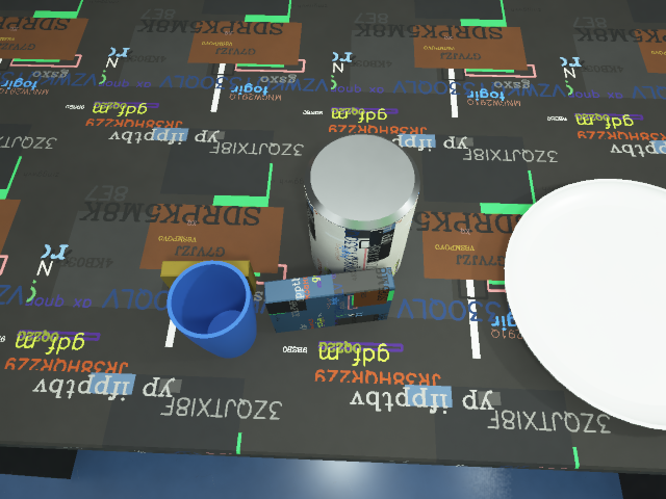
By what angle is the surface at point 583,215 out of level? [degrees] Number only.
0

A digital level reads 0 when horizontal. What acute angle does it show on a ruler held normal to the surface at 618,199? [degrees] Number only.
66

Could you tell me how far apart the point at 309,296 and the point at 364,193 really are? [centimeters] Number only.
7.6

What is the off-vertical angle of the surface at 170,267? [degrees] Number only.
90

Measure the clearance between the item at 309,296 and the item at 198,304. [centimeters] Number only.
0.8

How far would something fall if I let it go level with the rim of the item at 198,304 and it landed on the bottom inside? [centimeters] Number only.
7.2

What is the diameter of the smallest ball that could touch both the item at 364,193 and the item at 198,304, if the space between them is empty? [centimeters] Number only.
5.6

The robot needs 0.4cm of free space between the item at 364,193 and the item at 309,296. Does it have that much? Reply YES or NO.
YES

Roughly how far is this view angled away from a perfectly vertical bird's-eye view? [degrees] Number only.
27

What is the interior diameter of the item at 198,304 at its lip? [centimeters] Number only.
4.8

